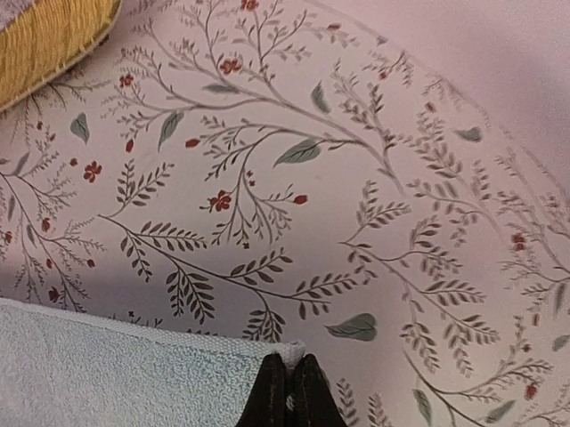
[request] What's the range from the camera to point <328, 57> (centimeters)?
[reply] 21.3
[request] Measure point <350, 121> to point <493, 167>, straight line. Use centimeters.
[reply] 11.9
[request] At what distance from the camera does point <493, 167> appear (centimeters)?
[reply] 19.5
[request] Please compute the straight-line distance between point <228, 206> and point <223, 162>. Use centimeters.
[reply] 3.0
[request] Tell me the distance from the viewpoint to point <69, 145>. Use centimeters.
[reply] 20.2
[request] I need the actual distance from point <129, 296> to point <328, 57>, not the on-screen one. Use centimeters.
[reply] 22.6
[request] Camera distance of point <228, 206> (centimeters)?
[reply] 19.1
